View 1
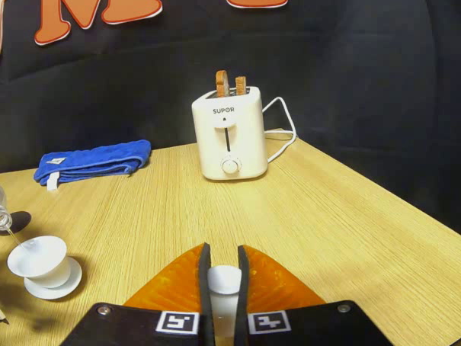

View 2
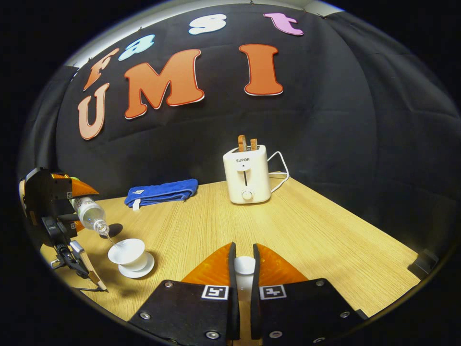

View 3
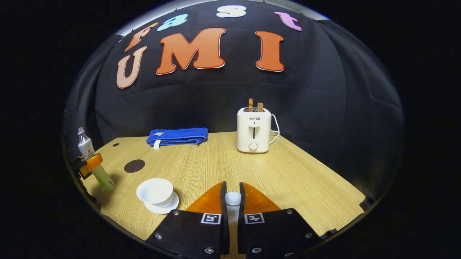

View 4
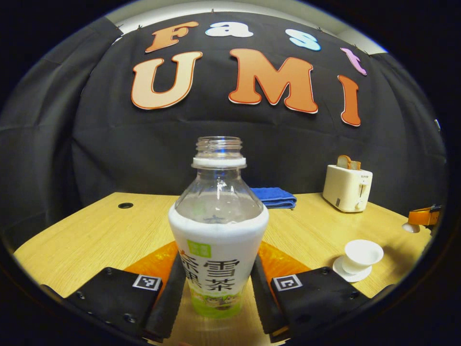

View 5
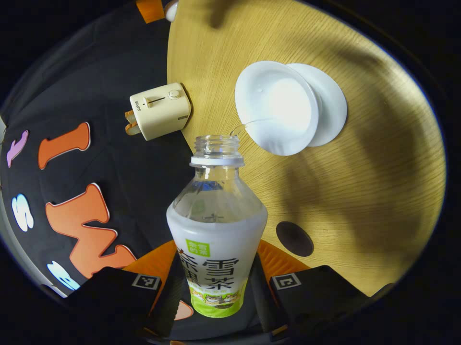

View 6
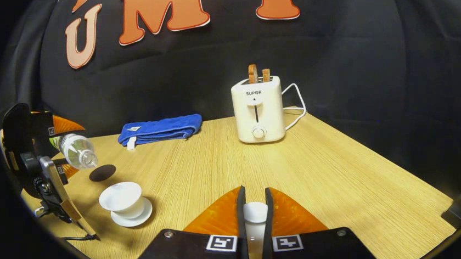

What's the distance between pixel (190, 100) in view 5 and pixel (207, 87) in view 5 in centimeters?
That's roughly 13.2 cm.
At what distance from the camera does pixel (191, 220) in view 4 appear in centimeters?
Roughly 7.1 cm from the viewpoint.
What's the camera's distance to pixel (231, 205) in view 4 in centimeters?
Depth: 7.7 cm.
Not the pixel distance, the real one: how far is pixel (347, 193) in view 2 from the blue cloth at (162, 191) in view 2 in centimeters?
87.7 cm
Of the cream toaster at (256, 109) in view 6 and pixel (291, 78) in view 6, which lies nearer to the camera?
The cream toaster at (256, 109) in view 6, I think.
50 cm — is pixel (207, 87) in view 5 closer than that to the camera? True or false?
True.
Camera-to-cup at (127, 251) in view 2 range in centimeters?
Close to 20.0 cm.
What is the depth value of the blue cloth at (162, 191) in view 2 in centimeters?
Depth: 66.6 cm.
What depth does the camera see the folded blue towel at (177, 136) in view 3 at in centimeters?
I'd estimate 59.9 cm.
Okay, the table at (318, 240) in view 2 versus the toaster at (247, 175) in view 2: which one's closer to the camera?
I'd say the table.
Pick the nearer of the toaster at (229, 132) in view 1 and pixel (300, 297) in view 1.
Pixel (300, 297) in view 1 is closest.
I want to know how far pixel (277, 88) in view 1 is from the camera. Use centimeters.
It's roughly 66.1 cm from the lens.
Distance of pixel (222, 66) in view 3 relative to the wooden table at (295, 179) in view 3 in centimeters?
~64.9 cm
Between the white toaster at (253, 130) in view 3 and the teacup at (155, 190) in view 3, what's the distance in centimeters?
Approximately 36.6 cm.
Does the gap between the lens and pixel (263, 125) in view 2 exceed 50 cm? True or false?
True.
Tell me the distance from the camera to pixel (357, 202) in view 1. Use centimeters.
It's roughly 33.9 cm from the lens.
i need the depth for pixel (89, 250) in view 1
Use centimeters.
Somewhere near 30.4 cm.
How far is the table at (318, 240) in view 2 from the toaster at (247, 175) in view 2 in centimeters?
They're about 27.3 cm apart.
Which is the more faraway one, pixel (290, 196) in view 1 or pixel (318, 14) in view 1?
Looks like pixel (318, 14) in view 1.
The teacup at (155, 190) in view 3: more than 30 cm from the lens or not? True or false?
False.
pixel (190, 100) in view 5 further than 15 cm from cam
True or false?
True.
